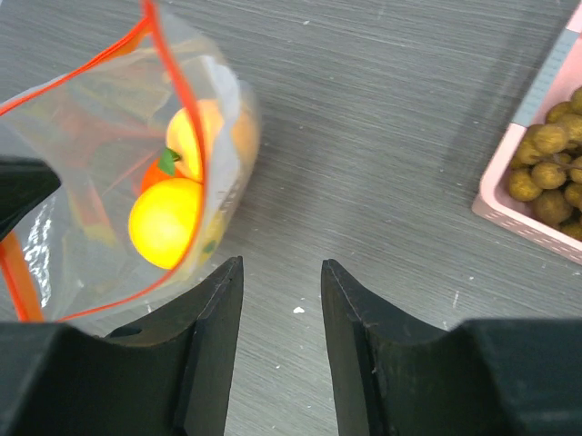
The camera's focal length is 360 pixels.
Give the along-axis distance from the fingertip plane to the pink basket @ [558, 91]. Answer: 22.5 centimeters
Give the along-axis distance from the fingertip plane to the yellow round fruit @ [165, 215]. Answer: 11.0 centimeters
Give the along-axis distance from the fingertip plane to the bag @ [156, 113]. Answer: 29.0 centimeters
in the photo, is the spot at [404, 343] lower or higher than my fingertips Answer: lower
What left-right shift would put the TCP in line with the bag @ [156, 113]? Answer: left by 15.3 centimeters
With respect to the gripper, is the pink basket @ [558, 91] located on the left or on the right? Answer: right
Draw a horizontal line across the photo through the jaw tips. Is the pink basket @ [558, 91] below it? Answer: no
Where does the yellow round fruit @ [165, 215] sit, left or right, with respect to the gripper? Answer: left
